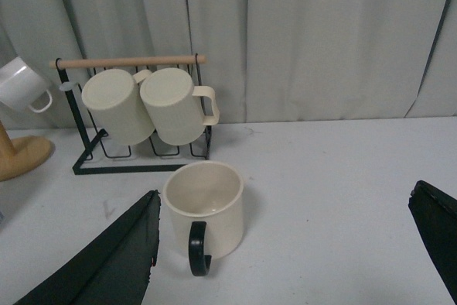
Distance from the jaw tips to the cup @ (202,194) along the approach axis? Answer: 24.3 cm.
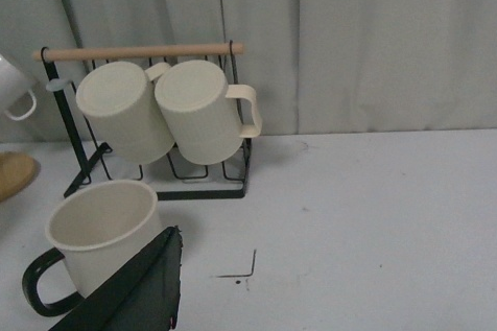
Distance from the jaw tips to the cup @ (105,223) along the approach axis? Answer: 24.3 cm.
